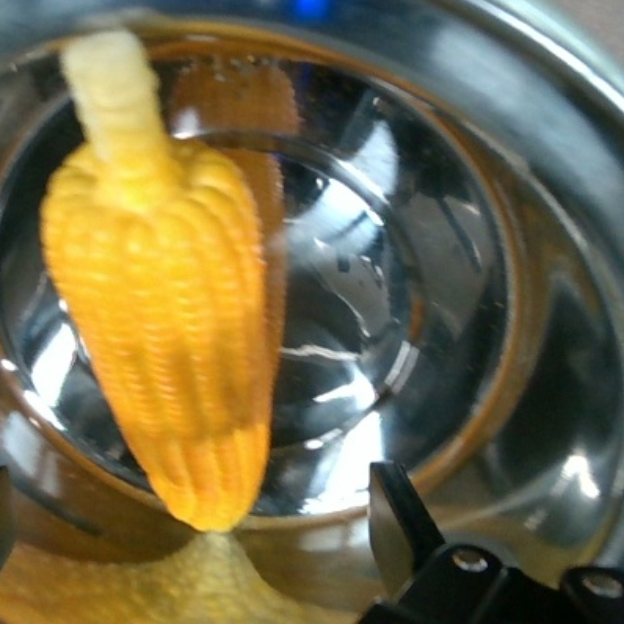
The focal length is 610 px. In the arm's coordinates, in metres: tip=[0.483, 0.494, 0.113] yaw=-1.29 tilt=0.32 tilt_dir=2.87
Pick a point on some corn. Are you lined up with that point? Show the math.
Corn: at (151, 224)
Where the gripper would land: (211, 412)
Offset right in the image: about -0.012 m
Offset up in the image: about 0.064 m
Image right, in the arm's axes = (cos(yaw), sin(yaw)) = (cos(-1.29), sin(-1.29)) = (0.277, -0.961)
Image up, in the arm's axes = (-sin(yaw), cos(yaw)) = (0.961, 0.277)
Move = offset right * image right + offset up * image up = -0.012 * (0.277, -0.961) + 0.064 * (0.961, 0.277) = (0.058, 0.029) m
Target = tip + move = (0.483, 0.494) + (0.058, 0.029) = (0.541, 0.523) m
Length of the move = sqrt(0.058^2 + 0.029^2) = 0.065 m
Lined up (within 0.02 m)? 0.065 >= 0.02, so no
